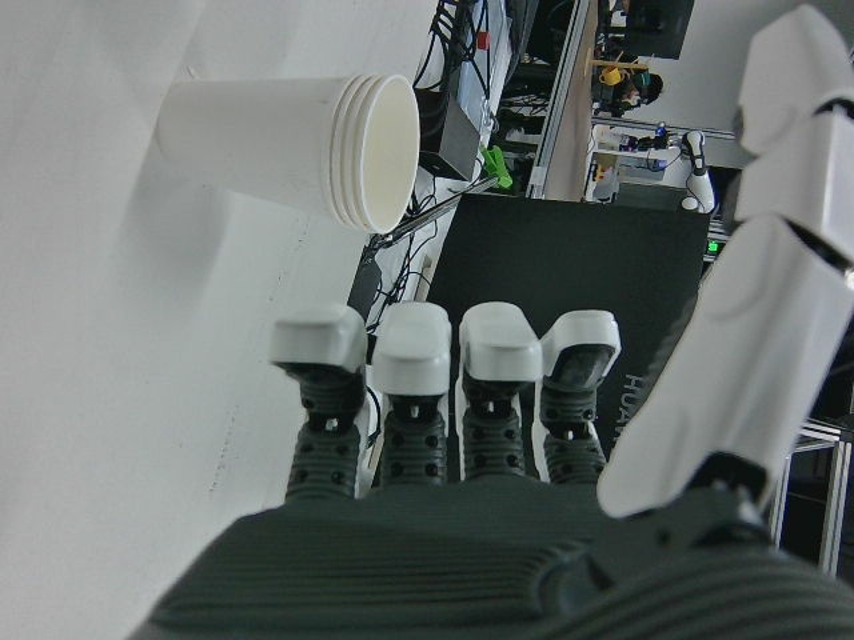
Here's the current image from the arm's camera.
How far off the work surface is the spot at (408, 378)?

19.7 centimeters

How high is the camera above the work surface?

24.3 centimeters

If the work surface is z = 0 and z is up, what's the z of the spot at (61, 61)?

0.0 centimeters

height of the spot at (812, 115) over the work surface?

26.6 centimeters

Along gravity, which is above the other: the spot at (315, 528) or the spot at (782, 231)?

the spot at (782, 231)

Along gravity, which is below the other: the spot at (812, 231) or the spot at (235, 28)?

the spot at (235, 28)

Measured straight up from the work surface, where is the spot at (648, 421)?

25.2 centimeters

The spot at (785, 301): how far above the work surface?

26.5 centimeters

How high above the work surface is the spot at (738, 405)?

26.1 centimeters

